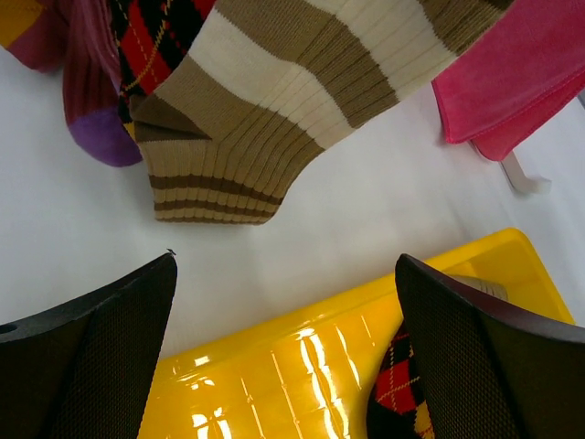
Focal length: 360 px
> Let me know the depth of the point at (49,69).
0.281 m.
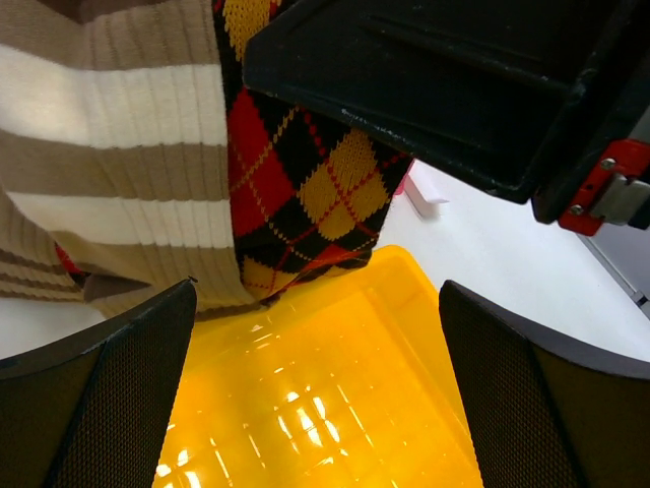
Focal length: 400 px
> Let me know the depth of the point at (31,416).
0.066 m.
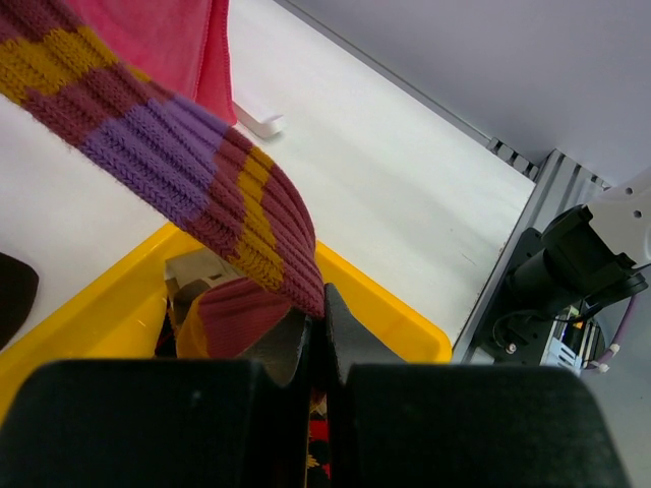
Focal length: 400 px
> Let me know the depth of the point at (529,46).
0.571 m.
